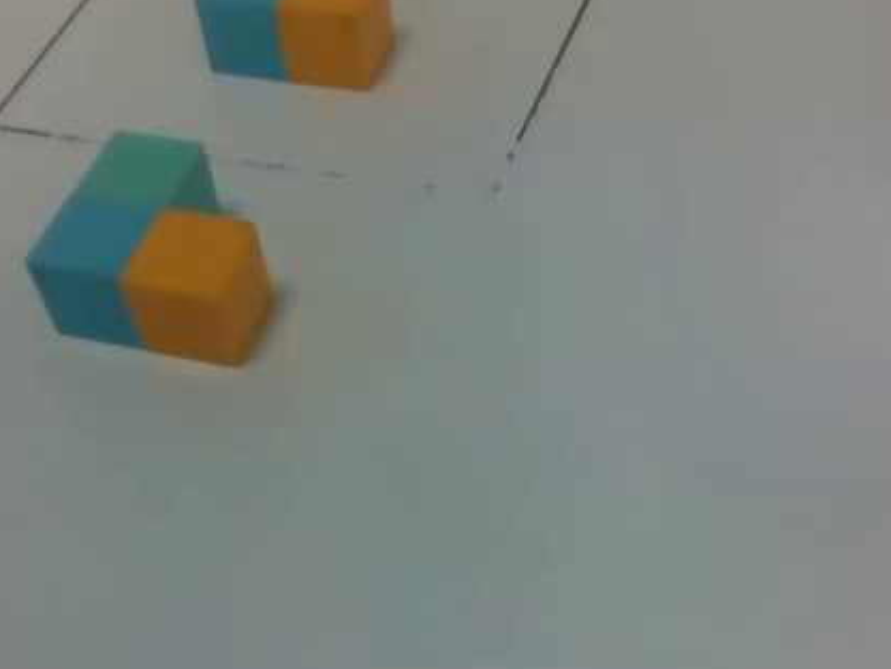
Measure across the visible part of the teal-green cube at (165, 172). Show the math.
True span ≈ 4.4 cm
Opposite edges: (96, 164), (212, 179)
Span in the image = √((212 − 96)² + (179 − 164)²) = 117 px
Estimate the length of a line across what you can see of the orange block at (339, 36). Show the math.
True span ≈ 4.9 cm
Opposite edges: (280, 36), (392, 36)
Span in the image = 392 − 280 = 112 px
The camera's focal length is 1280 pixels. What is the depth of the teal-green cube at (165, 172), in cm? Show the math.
Distance from the camera = focal length × true span / span in the image = 1280 × 4.4 / 117 = 48.1 cm
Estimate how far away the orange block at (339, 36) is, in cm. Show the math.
Distance from the camera = focal length × true span / span in the image = 1280 × 4.9 / 112 = 56.0 cm
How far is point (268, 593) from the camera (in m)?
0.414
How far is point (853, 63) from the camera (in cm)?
54.0
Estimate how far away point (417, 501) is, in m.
0.430
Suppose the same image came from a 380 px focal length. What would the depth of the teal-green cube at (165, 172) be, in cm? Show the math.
Distance from the camera = focal length × true span / span in the image = 380 × 4.4 / 117 = 14.3 cm
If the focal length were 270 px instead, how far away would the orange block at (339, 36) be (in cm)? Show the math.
Distance from the camera = focal length × true span / span in the image = 270 × 4.9 / 112 = 11.8 cm
